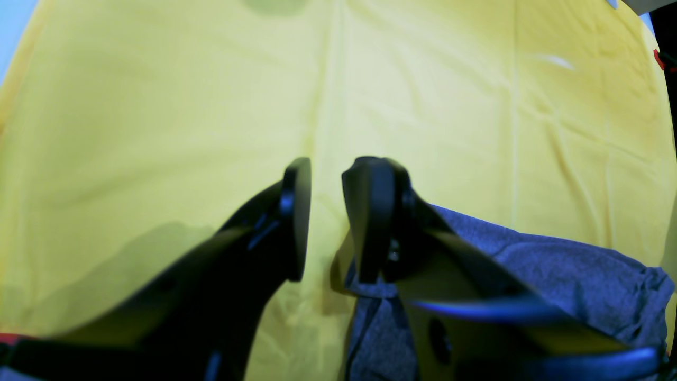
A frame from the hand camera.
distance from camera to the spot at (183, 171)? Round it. 20 cm
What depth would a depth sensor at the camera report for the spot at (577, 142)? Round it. 39 cm
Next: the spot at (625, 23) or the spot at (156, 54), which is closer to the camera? The spot at (156, 54)
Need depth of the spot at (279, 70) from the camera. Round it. 24 cm
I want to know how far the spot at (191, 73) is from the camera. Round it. 21 cm
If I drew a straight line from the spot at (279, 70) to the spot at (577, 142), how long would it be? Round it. 41 cm
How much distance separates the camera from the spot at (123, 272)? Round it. 18 cm
